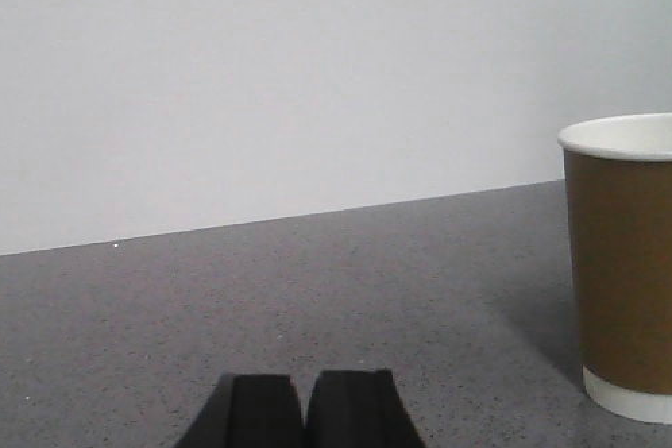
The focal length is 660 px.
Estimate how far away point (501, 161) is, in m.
0.71
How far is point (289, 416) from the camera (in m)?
0.10
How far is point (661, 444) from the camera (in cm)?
30.2
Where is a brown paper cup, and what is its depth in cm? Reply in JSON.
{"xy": [657, 182], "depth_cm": 26.8}
